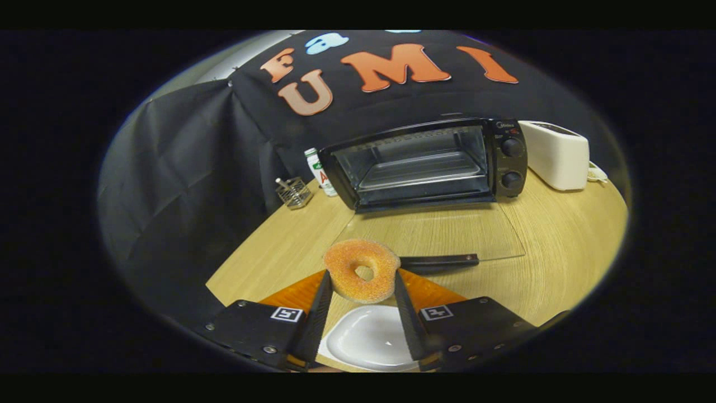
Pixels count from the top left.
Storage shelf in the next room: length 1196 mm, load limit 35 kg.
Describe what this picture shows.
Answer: A gripper with orange and black fingers is at a bagel on a wooden table, with a white dish, a knife, a black toaster oven and a white appliance around it, and colored letters on a dark cloth behind.
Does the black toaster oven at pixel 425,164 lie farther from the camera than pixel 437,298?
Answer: yes
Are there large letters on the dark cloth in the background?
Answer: Yes, there are large colored letters on the dark cloth.
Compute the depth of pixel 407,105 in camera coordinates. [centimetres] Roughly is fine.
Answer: I'd say 55 cm.
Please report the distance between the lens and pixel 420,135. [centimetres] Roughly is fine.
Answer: Around 25 cm.
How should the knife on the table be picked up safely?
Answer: Grip it by its handle and keep clear of the blade.
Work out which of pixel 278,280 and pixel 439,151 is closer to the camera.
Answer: It looks like pixel 278,280 is nearer.
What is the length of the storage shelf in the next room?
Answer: 1196 mm
